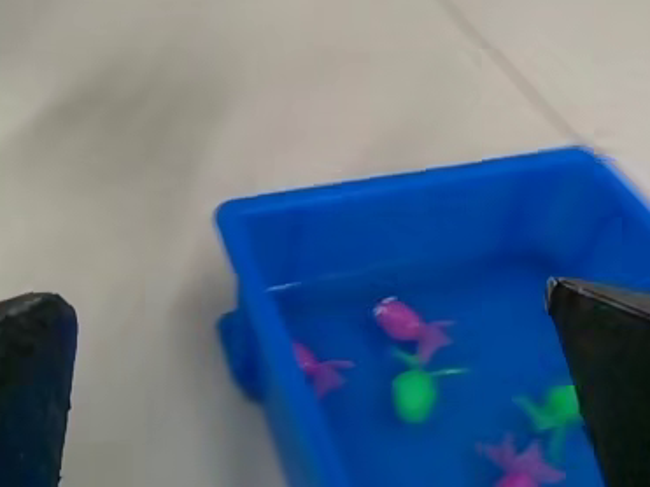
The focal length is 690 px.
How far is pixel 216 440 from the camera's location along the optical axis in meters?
0.279

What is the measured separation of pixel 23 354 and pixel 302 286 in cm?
25.1

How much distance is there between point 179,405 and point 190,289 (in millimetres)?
67

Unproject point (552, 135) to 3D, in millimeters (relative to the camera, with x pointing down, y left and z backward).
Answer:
(-76, -160, -500)

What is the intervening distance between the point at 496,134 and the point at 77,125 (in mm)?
288

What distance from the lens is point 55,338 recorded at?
8.6 centimetres

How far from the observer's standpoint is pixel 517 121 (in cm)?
50.7

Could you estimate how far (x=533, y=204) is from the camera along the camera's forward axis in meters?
0.338

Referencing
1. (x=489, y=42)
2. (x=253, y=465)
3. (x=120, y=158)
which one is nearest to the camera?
(x=253, y=465)

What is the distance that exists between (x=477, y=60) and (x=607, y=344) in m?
0.514

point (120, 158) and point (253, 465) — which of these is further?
point (120, 158)

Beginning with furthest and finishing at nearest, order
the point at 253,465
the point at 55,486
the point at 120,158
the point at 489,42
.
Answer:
the point at 489,42 → the point at 120,158 → the point at 253,465 → the point at 55,486

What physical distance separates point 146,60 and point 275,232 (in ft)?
0.896

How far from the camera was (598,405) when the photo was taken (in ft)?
0.301

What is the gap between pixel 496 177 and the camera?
31.6cm

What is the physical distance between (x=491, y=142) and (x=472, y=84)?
8.0cm

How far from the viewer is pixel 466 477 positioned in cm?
27.5

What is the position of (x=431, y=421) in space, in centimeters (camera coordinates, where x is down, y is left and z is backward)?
(7.4, -4.4, -29.0)

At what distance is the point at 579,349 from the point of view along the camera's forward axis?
97mm

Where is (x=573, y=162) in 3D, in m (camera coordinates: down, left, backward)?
(-0.038, -0.114, -0.326)

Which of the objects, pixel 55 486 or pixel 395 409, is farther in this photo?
pixel 395 409

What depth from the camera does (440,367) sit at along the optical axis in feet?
1.012

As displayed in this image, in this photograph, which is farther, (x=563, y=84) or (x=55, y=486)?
(x=563, y=84)
